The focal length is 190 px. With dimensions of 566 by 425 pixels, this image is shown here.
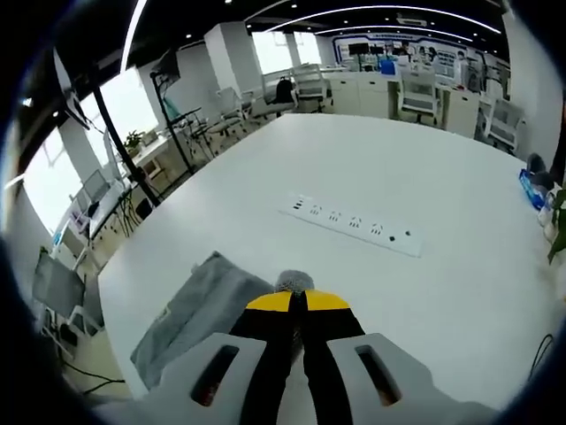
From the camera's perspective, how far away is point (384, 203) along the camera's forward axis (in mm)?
346

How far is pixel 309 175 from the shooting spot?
1.532ft

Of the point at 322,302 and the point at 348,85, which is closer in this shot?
the point at 322,302

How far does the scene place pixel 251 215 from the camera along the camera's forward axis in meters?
0.406

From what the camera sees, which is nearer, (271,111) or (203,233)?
(203,233)

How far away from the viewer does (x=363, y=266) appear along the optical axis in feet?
0.869

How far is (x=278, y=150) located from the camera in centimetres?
61.8

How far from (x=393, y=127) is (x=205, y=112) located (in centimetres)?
458.5

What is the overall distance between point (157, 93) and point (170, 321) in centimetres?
184.0

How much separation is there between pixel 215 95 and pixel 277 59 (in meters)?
2.073

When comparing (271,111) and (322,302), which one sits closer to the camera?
(322,302)

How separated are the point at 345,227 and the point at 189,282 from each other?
0.315m

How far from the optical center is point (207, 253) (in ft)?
1.149

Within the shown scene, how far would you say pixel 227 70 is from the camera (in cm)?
315.6

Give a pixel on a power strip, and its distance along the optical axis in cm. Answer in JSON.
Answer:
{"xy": [353, 221], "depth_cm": 33.2}

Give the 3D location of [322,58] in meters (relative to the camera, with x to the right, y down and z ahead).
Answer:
(0.999, -5.080, 4.941)

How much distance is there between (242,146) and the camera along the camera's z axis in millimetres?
728

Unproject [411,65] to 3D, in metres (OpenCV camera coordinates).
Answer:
(1.739, -2.062, 1.743)
